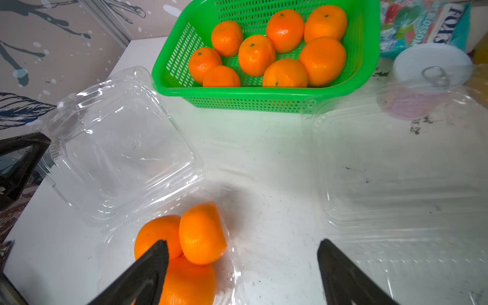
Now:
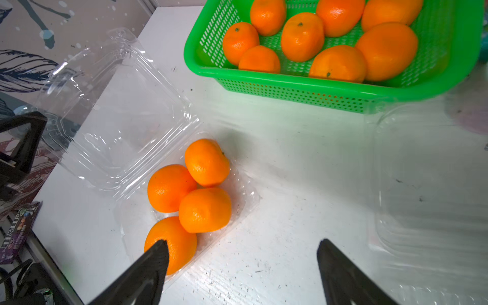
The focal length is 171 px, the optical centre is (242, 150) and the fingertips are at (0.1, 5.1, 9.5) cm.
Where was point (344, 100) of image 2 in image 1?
[292, 104]
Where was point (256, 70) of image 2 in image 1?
[217, 86]
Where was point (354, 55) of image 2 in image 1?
[294, 65]
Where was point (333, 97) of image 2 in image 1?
[282, 102]
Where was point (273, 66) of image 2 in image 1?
[232, 81]
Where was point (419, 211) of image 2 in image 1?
[366, 192]
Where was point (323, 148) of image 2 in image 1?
[283, 148]
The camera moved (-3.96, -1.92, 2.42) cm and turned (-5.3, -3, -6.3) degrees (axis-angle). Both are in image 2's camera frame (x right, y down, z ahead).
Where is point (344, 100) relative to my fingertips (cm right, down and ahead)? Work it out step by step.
In image 1: (292, 104)
Lens distortion: small
Corrected for the turn = (292, 104) rotated by (5.3, 3, 6.3) degrees = (309, 92)
Disparity in x = 309 − 344 = -35 px
Pixels from centre = 309 − 242 = 67 px
Depth = (focal length × move right − pixels from centre × move ahead) / disparity = (171 × (-3.96) − 67 × 2.42) / (-35) = (-677.16 − 162.14) / (-35) = -839.3 / (-35) = 24.0 cm
Right of the camera ≈ 14.3 cm
Down from the camera ≈ -6.5 cm
From the fingertips = (right, down, depth) − fingertips = (14.3, -6.5, 24.0) − (0.1, 5.1, 9.5) = (14.2, -11.6, 14.5) cm
Between the fingers? no
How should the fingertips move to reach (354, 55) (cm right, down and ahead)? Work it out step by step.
In image 1: (294, 65)
Lens distortion: small
Corrected for the turn = (294, 65) rotated by (5.3, 3, 6.3) degrees = (318, 50)
Disparity in x = 318 − 354 = -36 px
Pixels from centre = 318 − 242 = 76 px
Depth = (focal length × move right − pixels from centre × move ahead) / disparity = (171 × (-3.96) − 76 × 2.42) / (-36) = (-677.16 − 183.92) / (-36) = -861.08 / (-36) = 23.9 cm
Right of the camera ≈ 15.6 cm
Down from the camera ≈ -12.5 cm
From the fingertips = (right, down, depth) − fingertips = (15.6, -12.5, 23.9) − (0.1, 5.1, 9.5) = (15.5, -17.6, 14.4) cm
Between the fingers? no
